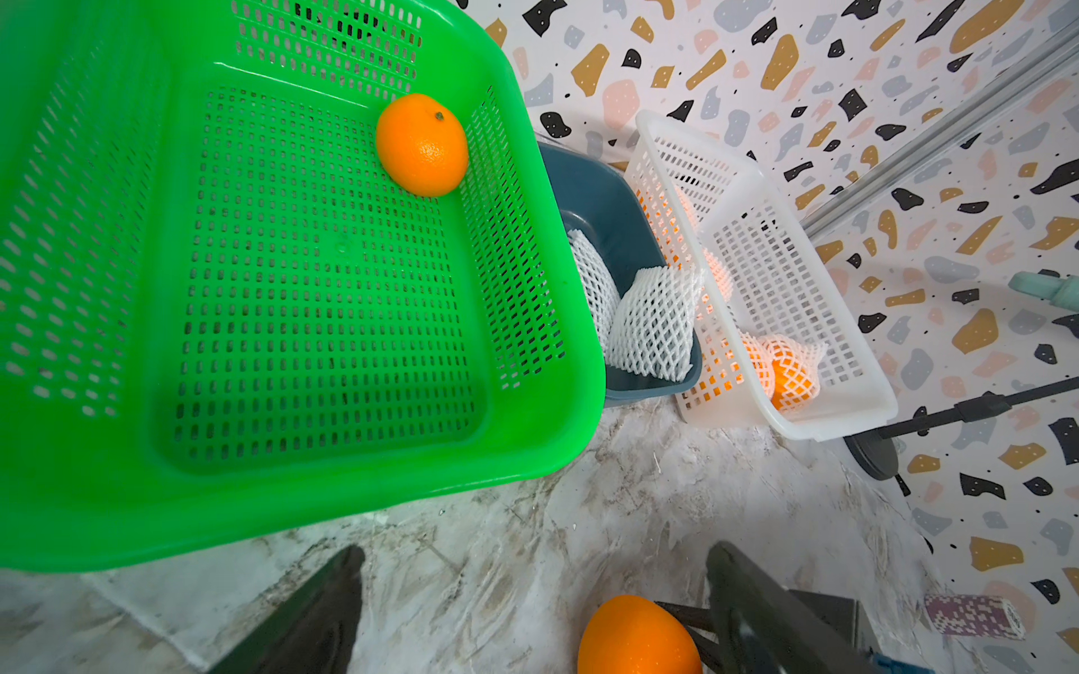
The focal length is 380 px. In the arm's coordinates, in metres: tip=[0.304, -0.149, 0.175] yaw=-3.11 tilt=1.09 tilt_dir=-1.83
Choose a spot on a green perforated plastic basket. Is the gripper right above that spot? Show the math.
Green perforated plastic basket: at (293, 495)
Where the gripper would land: (398, 583)
Offset right in the picture ≈ -0.059 m
Offset up in the picture ≈ 0.024 m
Picture right, in the arm's axes = (cos(yaw), sin(yaw)) = (cos(-3.11), sin(-3.11)) = (-1.000, -0.032)
Picture up, in the arm's axes = (-sin(yaw), cos(yaw)) = (0.032, -1.000)
Move = offset right × picture right + offset up × picture up = -0.059 × (-1.000, -0.032) + 0.024 × (0.032, -1.000) = (0.060, -0.022) m
Goal = tip + move = (0.304, -0.149) + (0.060, -0.022) = (0.364, -0.171) m
Length of the move = √(0.060² + (-0.022)²) = 0.064 m
Lined up (within 0.02 m)? 0.064 ≥ 0.02, so no
